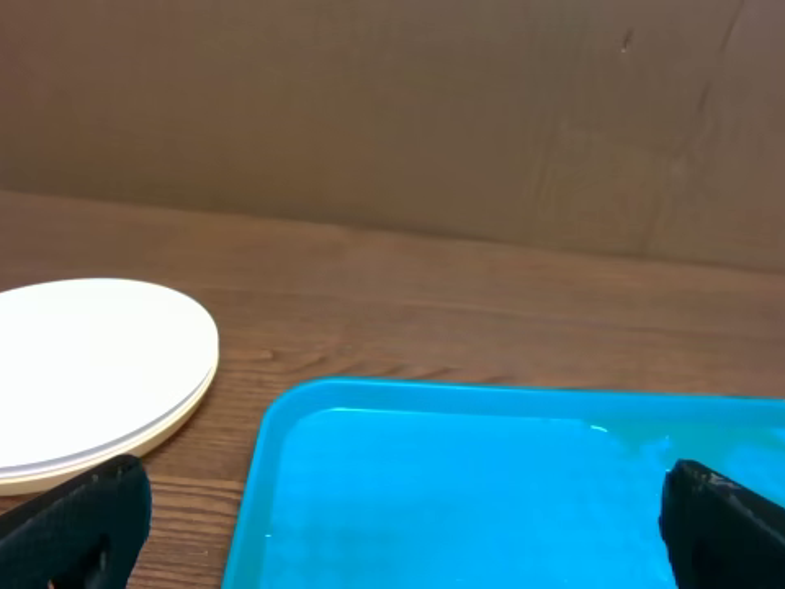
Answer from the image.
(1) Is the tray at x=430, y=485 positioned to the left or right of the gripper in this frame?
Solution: right
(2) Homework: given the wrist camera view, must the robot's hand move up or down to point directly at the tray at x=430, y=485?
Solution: down
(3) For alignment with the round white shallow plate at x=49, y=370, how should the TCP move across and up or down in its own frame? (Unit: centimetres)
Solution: 22.8 centimetres left; 11.9 centimetres down
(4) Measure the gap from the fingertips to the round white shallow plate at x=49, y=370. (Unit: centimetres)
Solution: around 33.1 centimetres
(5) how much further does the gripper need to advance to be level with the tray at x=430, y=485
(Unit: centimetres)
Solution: around 15.0 centimetres
